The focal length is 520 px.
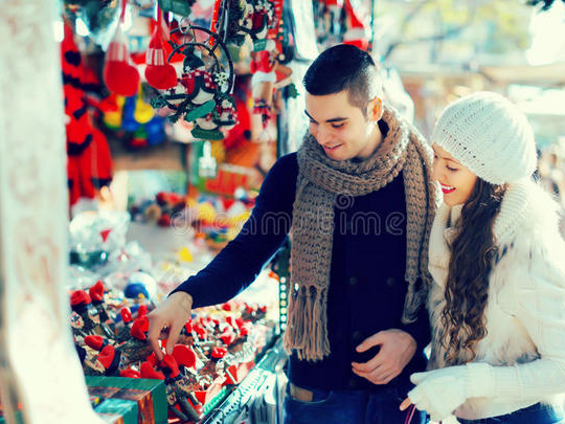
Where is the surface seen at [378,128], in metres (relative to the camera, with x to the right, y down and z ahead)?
(0.31, -0.27, 1.66)

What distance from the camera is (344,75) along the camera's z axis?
1479 millimetres

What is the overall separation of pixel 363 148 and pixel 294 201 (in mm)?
272

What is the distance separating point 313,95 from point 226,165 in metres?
4.14

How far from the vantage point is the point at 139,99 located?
4.76 m

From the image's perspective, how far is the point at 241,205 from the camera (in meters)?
5.35

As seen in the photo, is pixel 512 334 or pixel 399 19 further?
pixel 399 19

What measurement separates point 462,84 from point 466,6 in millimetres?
3408

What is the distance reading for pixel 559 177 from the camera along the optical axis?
5.04 meters

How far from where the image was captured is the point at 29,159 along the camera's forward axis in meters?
0.69

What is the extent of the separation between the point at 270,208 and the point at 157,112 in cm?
352

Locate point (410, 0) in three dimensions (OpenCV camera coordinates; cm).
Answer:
(260, -429, 1044)

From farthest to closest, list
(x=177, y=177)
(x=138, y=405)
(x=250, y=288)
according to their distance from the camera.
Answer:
(x=177, y=177)
(x=250, y=288)
(x=138, y=405)

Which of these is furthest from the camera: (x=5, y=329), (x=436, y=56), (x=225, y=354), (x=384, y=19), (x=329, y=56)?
(x=436, y=56)

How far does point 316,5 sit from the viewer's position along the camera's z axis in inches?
111

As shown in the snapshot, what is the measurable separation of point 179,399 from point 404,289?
0.81 m

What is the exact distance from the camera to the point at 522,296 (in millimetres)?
1272

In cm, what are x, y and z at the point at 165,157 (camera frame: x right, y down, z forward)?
(-125, -58, 556)

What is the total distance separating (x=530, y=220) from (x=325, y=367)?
0.72m

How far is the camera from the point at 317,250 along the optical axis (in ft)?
5.08

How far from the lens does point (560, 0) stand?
77.4 inches

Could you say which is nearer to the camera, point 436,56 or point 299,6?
point 299,6

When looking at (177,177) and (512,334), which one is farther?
(177,177)
